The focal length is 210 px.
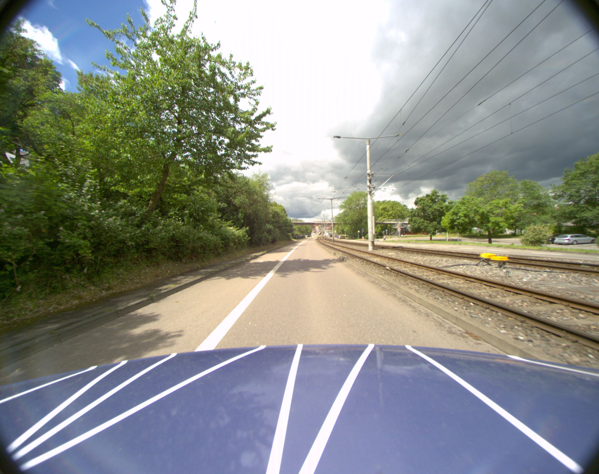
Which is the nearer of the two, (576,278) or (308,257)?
(576,278)

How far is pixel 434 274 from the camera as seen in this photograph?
8.29 metres

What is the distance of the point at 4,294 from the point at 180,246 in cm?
575

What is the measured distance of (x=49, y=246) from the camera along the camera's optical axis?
5.29 meters

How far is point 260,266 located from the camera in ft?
40.6

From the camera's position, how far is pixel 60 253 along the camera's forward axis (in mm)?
4978

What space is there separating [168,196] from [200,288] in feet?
17.5

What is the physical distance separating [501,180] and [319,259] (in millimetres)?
58220

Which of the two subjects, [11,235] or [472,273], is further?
[472,273]

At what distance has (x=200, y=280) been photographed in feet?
26.1

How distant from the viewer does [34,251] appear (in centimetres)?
436

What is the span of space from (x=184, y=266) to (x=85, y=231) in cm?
514

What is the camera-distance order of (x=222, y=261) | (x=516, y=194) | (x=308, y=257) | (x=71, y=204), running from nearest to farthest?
1. (x=71, y=204)
2. (x=222, y=261)
3. (x=308, y=257)
4. (x=516, y=194)

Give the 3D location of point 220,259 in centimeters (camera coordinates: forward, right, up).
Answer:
(1428, -542, -134)

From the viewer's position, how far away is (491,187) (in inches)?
1906

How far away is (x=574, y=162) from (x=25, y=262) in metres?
58.7

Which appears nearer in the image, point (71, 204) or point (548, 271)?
point (71, 204)

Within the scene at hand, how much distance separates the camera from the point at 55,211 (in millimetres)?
4592

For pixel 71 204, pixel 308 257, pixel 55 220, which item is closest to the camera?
pixel 55 220

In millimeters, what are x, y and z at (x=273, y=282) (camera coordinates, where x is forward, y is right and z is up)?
(8025, -1016, -1619)

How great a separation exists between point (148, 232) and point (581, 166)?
184ft

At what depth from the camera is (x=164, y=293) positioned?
620 cm

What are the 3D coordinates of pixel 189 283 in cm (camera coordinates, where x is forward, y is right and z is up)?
(751, -397, -156)
